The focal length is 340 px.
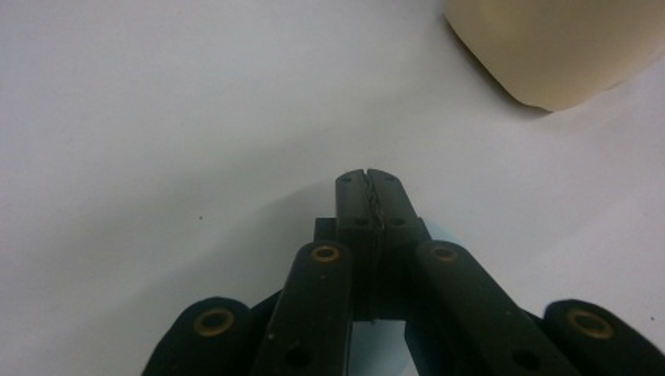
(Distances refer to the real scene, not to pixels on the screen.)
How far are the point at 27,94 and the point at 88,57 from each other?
1.16 inches

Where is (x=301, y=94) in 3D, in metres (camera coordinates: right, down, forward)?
(-0.014, -0.042, 0.153)

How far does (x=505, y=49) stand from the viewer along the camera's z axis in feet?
0.46

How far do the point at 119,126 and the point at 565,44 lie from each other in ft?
0.57

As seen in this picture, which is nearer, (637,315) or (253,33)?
(637,315)

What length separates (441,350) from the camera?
0.06 metres

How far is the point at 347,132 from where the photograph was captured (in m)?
0.15

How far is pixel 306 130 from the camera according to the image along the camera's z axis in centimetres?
14.7

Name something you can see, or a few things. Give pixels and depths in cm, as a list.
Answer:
- cup [565, 47]: 11.9 cm

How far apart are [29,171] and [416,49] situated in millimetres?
175

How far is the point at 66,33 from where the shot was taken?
0.16 metres

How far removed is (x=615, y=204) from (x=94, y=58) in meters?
0.24

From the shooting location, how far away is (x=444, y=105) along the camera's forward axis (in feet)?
0.51

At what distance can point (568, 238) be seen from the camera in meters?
0.13

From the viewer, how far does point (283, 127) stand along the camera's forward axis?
146mm

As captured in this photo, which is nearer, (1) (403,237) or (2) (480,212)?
(1) (403,237)

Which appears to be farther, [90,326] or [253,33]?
[253,33]

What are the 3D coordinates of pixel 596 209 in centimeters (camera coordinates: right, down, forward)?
(10.9, 0.9, 13.9)
